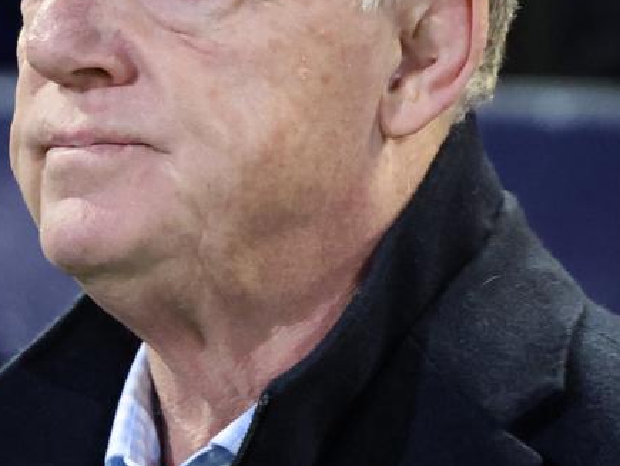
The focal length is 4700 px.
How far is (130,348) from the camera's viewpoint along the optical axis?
12.1ft

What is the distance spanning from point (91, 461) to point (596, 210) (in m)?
2.92

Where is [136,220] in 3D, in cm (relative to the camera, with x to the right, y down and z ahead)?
(-12, -1, 320)

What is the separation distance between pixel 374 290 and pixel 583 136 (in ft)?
10.3

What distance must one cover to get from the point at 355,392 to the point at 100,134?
252 mm

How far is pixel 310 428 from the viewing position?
3171mm

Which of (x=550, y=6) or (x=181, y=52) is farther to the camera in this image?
(x=550, y=6)

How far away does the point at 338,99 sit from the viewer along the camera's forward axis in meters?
3.28

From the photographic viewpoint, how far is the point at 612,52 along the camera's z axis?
22.7 ft

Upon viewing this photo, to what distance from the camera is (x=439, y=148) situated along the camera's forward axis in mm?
3498

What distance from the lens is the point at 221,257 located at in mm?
3271

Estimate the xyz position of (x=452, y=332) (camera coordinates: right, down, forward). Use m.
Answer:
(0.10, 0.07, 3.34)

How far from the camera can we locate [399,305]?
10.9 ft

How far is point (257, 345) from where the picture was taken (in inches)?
135

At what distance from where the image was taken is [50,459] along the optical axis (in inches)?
138

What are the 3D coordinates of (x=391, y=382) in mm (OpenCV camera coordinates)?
(57, 105, 3309)

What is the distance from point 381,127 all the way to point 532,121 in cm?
305

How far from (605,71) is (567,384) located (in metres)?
3.68

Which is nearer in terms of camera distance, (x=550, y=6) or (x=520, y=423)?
(x=520, y=423)

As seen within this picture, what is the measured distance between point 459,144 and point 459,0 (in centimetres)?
17

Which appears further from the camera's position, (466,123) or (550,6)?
(550,6)
